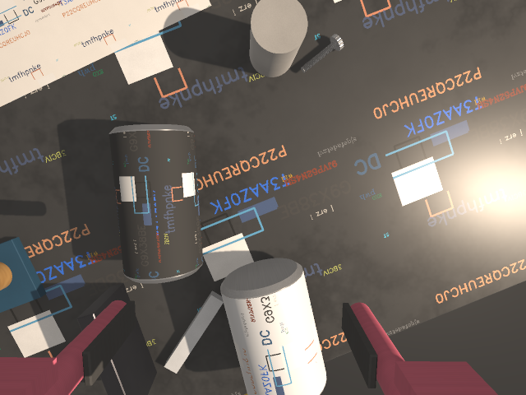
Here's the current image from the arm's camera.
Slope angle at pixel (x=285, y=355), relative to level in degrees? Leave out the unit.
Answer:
8
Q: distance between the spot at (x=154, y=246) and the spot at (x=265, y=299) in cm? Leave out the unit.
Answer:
9
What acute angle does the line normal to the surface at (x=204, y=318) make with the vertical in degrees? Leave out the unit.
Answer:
0
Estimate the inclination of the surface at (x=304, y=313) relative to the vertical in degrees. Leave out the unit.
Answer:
39
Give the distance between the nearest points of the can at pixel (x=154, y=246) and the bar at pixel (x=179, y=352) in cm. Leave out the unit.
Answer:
4
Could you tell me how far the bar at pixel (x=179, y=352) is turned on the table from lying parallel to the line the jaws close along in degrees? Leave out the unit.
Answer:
57
